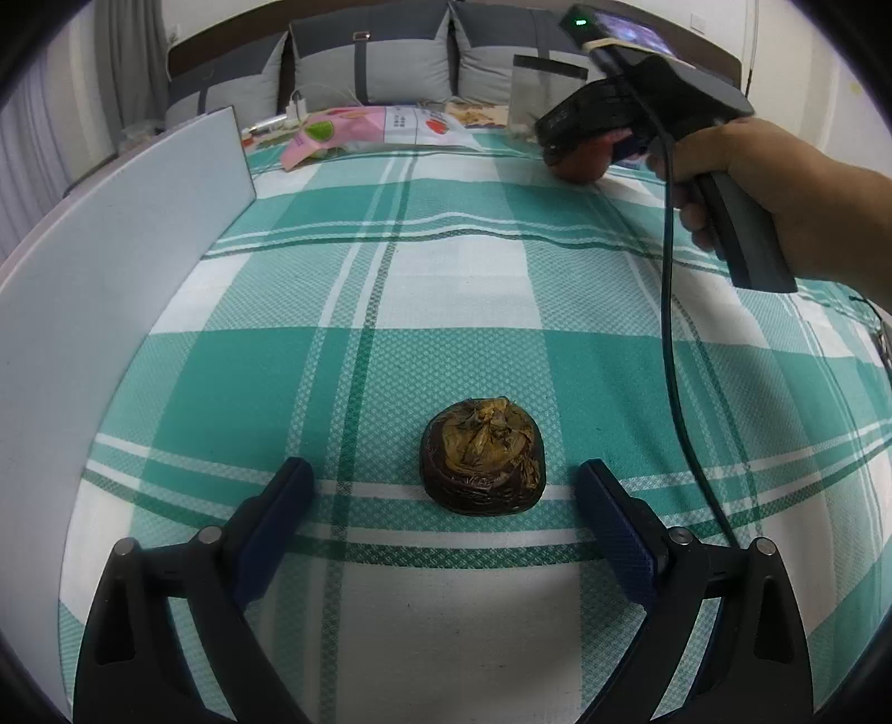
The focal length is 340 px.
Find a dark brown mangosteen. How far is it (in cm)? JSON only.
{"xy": [483, 458], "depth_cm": 9.3}
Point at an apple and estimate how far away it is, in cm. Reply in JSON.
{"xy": [577, 165], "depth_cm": 24.2}
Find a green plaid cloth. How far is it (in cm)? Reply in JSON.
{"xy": [446, 279], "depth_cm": 17.5}
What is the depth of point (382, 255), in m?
0.190
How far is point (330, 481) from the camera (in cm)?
11.2
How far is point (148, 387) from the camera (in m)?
0.134
